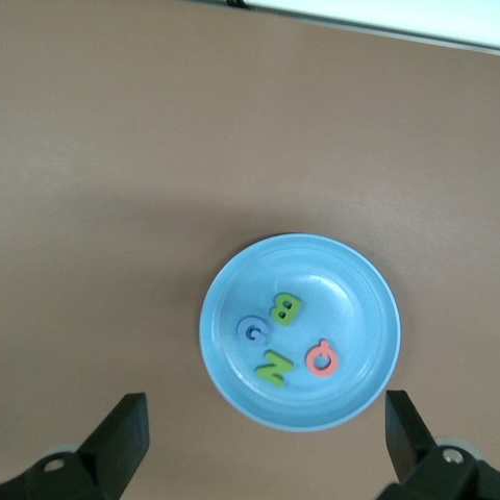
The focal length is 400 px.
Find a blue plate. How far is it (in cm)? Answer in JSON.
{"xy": [301, 328], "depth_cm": 41.6}
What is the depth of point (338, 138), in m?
0.41
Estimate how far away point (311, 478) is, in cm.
43.0
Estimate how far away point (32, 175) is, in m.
0.42
